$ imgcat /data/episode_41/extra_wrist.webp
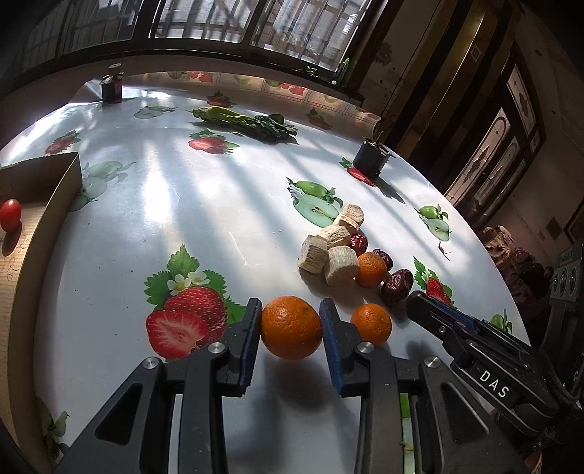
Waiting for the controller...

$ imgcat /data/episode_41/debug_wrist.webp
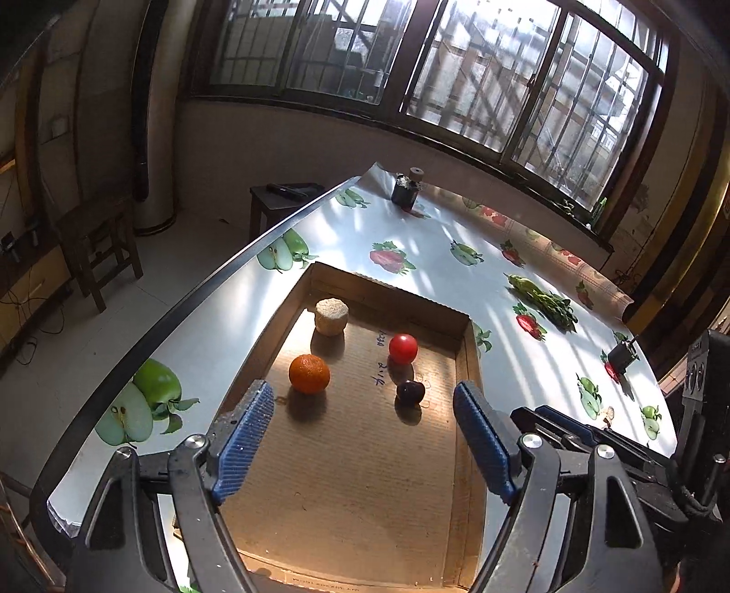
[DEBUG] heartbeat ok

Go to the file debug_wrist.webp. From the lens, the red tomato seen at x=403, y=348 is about 10.7 in away.
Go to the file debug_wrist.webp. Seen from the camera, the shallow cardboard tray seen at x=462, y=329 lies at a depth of 12.8 in.
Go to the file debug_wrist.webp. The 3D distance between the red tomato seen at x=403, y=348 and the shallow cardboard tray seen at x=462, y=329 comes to 3.9 in.
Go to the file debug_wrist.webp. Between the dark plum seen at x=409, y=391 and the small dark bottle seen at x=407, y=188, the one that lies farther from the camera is the small dark bottle.
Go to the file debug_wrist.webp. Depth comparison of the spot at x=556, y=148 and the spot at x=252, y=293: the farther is the spot at x=556, y=148.
